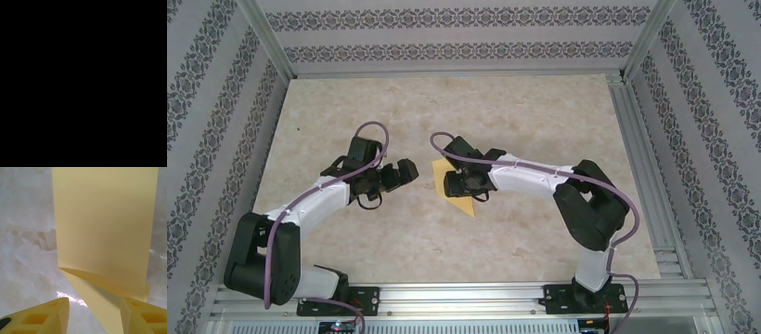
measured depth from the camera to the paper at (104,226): 0.139m
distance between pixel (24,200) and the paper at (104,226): 0.100m
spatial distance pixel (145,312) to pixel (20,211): 0.165m
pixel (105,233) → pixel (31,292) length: 0.114m
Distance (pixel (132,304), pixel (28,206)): 0.150m
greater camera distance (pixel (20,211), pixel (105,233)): Pixel (20,211)
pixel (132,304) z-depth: 0.074m
